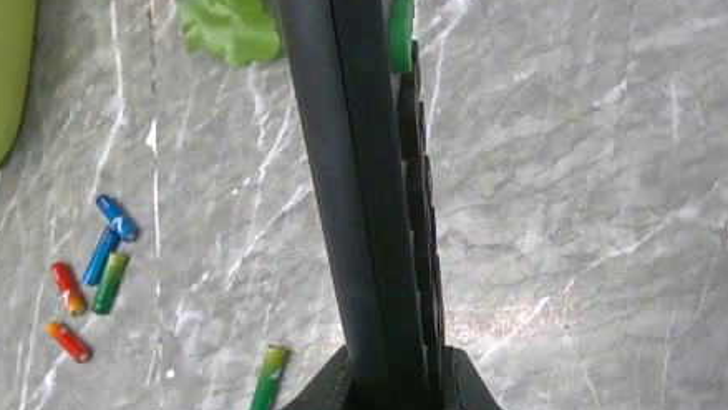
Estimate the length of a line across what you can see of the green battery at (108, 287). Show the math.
Physical size ≈ 4.4 cm
Endpoints: (100, 314), (120, 253)
Apparent size = √((120 - 100)² + (314 - 253)²) = 64 px
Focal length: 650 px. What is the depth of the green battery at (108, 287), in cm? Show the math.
Depth = focal length × physical size / apparent size = 650 × 4.4 / 64 = 44.7 cm
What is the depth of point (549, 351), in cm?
30.3
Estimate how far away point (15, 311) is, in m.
0.491
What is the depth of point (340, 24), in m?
0.080
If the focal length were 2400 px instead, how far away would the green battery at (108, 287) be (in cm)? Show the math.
Depth = focal length × physical size / apparent size = 2400 × 4.4 / 64 = 165.0 cm
